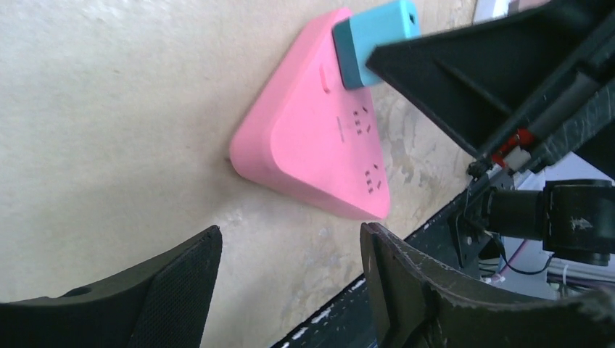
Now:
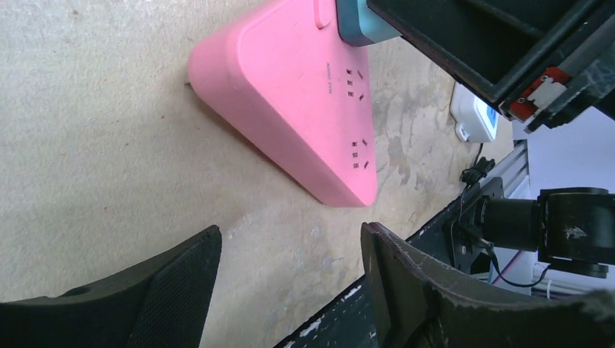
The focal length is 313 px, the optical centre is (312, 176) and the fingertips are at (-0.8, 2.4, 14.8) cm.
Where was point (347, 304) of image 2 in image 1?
[355, 294]
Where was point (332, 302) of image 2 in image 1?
[340, 293]
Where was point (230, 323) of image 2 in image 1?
[250, 313]
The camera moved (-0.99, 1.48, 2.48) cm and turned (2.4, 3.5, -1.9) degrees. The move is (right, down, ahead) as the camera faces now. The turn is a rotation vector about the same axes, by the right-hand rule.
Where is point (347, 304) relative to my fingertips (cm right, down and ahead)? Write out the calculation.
Same point in image 1: (355, 294)
Lens distortion: small
Corrected for the turn = (355, 294) rotated by (-2.4, -3.5, 1.9) degrees = (332, 310)
Disparity in x = 332 - 347 = -15 px
Pixels from centre = 332 - 312 = 20 px
Depth = (focal length * move right - pixels from centre * move ahead) / disparity = (313 * (-0.99) - 20 * 2.48) / (-15) = (-309.87 - 49.6) / (-15) = -359.47 / (-15) = 24.0 cm
Right of the camera = (x - centre x) * depth / focal length = (347 - 312) * 24.0 / 313 = 2.7 cm
Down from the camera = (y - centre y) * depth / focal length = (304 - 176) * 24.0 / 313 = 9.8 cm
Offset = (right, down, depth) - fingertips = (2.7, 9.8, 24.0) - (-0.8, 2.4, 14.8) = (3.5, 7.4, 9.2) cm
Between the fingers? no
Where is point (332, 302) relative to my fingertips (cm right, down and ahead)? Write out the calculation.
Same point in image 1: (340, 293)
Lens distortion: small
Corrected for the turn = (340, 293) rotated by (-2.4, -3.5, 1.9) degrees = (317, 308)
Disparity in x = 317 - 332 = -15 px
Pixels from centre = 317 - 312 = 5 px
Depth = (focal length * move right - pixels from centre * move ahead) / disparity = (313 * (-0.99) - 5 * 2.48) / (-15) = (-309.87 - 12.4) / (-15) = -322.27 / (-15) = 21.5 cm
Right of the camera = (x - centre x) * depth / focal length = (332 - 312) * 21.5 / 313 = 1.4 cm
Down from the camera = (y - centre y) * depth / focal length = (302 - 176) * 21.5 / 313 = 8.7 cm
Offset = (right, down, depth) - fingertips = (1.4, 8.7, 21.5) - (-0.8, 2.4, 14.8) = (2.2, 6.3, 6.7) cm
Between the fingers? no
